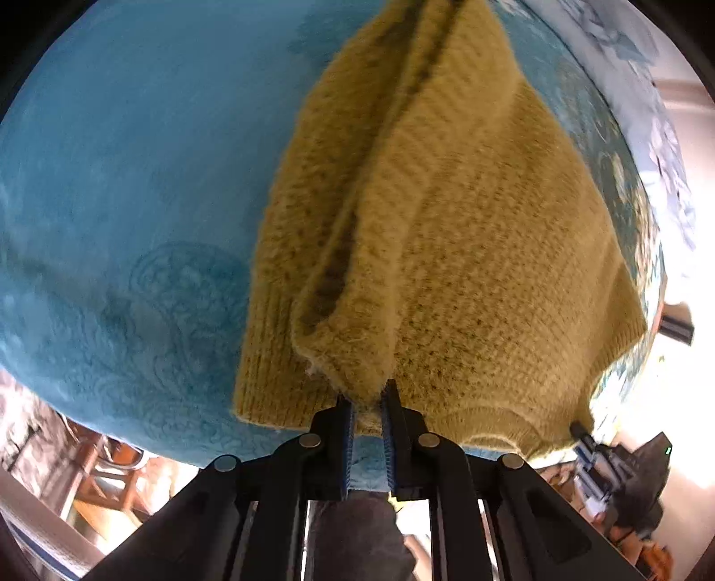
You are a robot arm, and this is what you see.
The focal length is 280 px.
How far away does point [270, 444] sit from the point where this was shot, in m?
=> 0.143 m
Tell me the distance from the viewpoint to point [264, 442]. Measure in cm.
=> 14.3 cm
